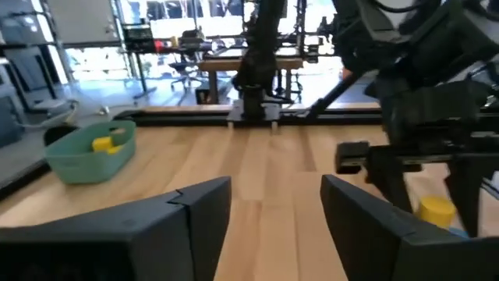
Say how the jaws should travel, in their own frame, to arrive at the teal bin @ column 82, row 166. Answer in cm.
Left: 28.4 cm, down: 11.8 cm and forward: 26.8 cm

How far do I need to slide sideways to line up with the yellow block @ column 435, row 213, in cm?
Right: 16.5 cm

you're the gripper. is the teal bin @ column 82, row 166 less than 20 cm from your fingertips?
No

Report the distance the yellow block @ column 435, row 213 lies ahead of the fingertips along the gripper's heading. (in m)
Approximately 0.105 m

